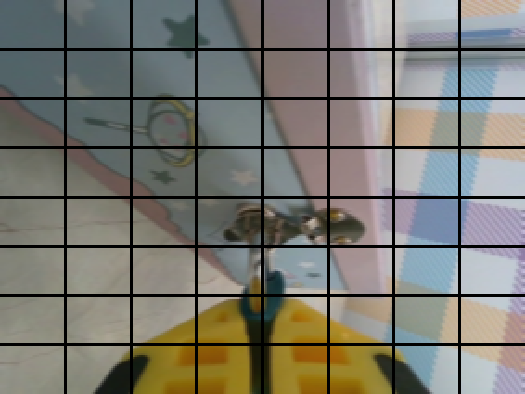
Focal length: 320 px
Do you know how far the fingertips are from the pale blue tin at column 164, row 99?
6.6cm

